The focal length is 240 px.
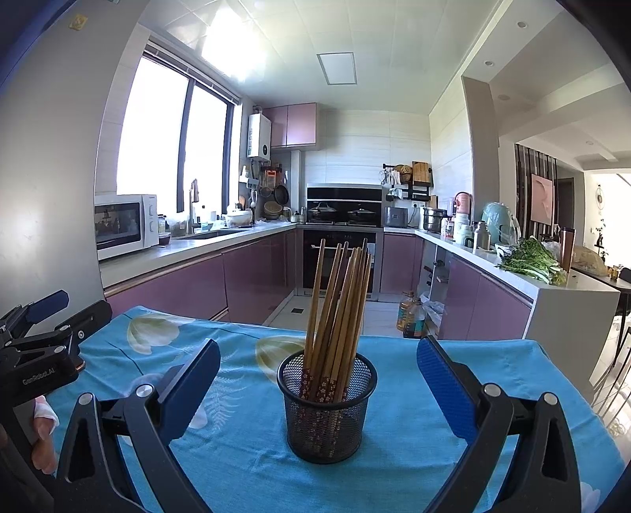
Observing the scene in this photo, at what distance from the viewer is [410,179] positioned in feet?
8.45

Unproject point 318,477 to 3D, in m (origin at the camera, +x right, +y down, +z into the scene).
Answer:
(0.001, 0.193, 0.169)

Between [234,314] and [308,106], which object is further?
[308,106]

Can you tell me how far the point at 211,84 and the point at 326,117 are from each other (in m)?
1.55

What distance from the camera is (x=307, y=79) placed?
1800mm

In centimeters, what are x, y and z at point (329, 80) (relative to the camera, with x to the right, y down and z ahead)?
(11.5, -186.5, 179.5)

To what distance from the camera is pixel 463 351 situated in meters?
0.35

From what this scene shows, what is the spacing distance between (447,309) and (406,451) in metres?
1.31

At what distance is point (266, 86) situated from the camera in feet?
6.21

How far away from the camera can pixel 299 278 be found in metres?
2.61

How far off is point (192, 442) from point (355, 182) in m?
2.93

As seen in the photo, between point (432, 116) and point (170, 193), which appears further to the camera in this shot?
point (432, 116)

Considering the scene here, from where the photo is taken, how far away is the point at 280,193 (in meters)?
2.87

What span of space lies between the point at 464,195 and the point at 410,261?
0.97 meters

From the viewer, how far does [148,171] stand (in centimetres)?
125.2

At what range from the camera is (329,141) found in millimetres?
2690

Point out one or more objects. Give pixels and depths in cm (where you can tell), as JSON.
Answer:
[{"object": "blue floral cloth", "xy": [245, 454], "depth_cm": 19.0}, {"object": "black mesh cup", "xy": [326, 410]}, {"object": "oven", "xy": [328, 256]}, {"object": "microwave", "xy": [122, 225], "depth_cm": 72.3}]
